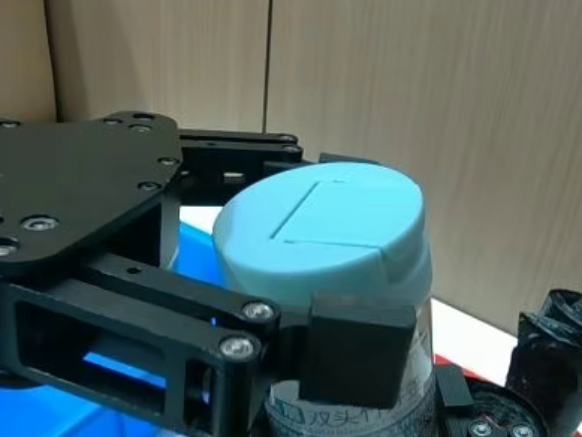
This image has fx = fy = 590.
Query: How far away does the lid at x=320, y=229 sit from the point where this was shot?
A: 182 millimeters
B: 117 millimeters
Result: B
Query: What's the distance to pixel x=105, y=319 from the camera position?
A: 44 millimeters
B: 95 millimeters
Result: B
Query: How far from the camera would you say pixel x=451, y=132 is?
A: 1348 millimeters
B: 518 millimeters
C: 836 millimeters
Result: B
